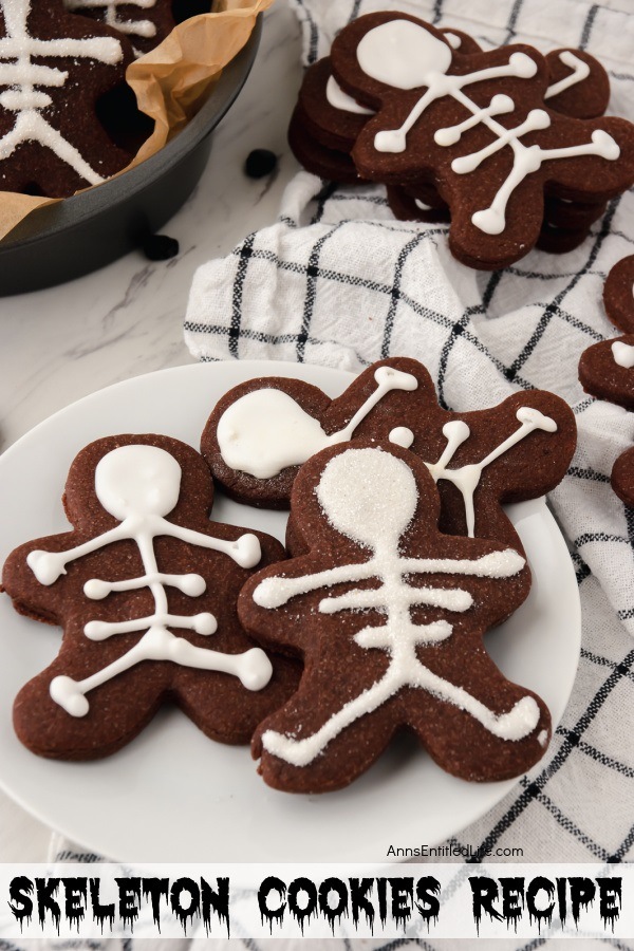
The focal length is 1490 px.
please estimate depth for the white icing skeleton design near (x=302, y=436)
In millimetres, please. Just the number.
475
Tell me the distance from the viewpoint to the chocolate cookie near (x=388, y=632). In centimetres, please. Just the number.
43.4
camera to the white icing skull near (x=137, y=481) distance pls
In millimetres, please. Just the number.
464
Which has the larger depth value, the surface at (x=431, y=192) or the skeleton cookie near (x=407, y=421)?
surface at (x=431, y=192)
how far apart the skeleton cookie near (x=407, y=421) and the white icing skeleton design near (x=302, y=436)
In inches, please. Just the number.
1.4
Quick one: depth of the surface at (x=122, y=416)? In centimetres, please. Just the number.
49.6
